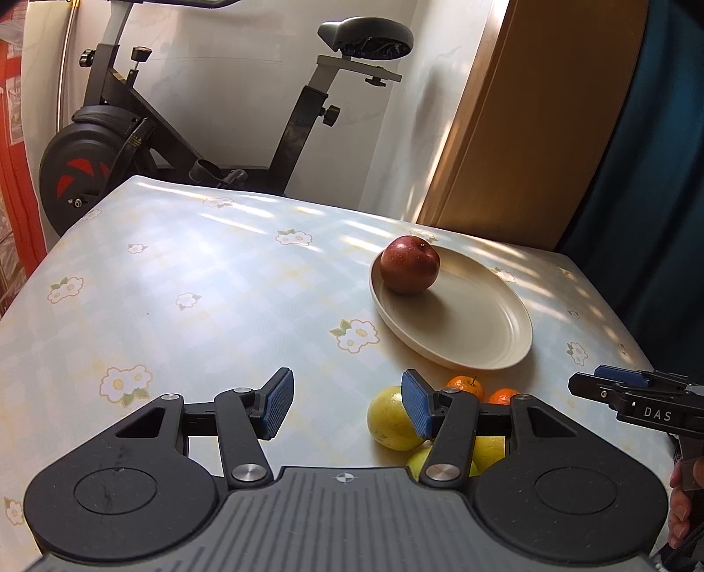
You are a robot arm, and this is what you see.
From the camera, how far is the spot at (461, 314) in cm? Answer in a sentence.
The z-distance from the camera to the spot at (461, 314) is 35.7 centimetres.
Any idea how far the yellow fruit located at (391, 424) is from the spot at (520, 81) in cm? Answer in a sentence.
The Euclidean distance from the yellow fruit located at (391, 424) to the spot at (520, 81) measures 52.4 centimetres.
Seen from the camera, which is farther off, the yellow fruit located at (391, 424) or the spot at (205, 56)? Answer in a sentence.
Given the yellow fruit located at (391, 424) and the spot at (205, 56), the farther one from the lens is the spot at (205, 56).
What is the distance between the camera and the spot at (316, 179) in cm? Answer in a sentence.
The depth of the spot at (316, 179) is 109.2 centimetres.
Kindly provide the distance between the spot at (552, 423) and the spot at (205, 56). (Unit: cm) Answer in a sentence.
The direct distance between the spot at (552, 423) and the spot at (205, 56) works out to 116.0 centimetres.
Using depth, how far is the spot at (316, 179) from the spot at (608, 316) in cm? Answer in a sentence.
As the crow flies, the spot at (316, 179) to the spot at (608, 316) is 96.7 centimetres.
